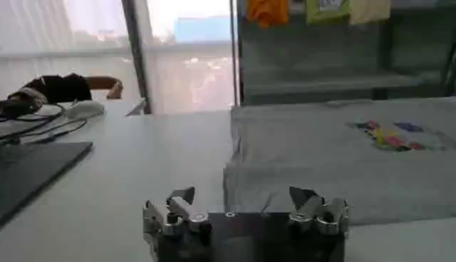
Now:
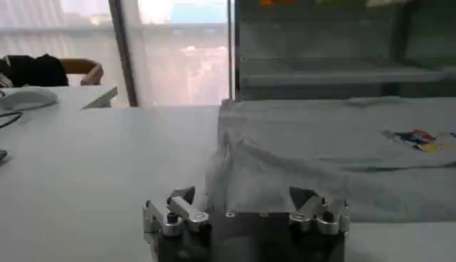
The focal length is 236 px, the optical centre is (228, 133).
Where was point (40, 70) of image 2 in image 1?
[70, 87]
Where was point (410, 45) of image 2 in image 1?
[395, 55]
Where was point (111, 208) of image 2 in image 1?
[170, 170]
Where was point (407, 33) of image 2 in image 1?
[391, 44]
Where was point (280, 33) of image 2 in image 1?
[278, 48]
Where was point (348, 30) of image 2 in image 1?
[338, 43]
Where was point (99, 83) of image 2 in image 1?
[120, 97]
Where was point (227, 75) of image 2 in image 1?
[232, 86]
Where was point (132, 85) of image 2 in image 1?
[146, 97]
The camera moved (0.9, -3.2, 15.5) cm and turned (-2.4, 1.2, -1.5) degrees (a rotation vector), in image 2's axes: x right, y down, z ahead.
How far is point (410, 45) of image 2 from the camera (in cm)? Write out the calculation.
In image 1: (395, 55)
Lens distortion: small
With the camera's turn undone = (395, 55) rotated by (2.4, -1.2, 1.5) degrees = (392, 49)
Shift in x = 392 - 410 = -18 px
Pixels from centre = 392 - 228 = 164 px
Depth = (focal length * move right - pixels from centre * move ahead) / shift = (236 * 0.9 - 164 * 15.5) / (-18) = (212.4 - 2542) / (-18) = -2329.6 / (-18) = 129.4 cm
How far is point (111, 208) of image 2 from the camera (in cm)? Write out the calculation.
In image 1: (170, 170)
Lens distortion: small
With the camera's turn undone = (170, 170) rotated by (2.4, -1.2, 1.5) degrees = (164, 159)
Shift in x = 164 - 111 = 53 px
Pixels from centre = 164 - 228 = -64 px
Depth = (focal length * move right - pixels from centre * move ahead) / shift = (236 * 0.9 - (-64) * 15.5) / 53 = (212.4 - (-992)) / 53 = 1204.4 / 53 = 22.7 cm
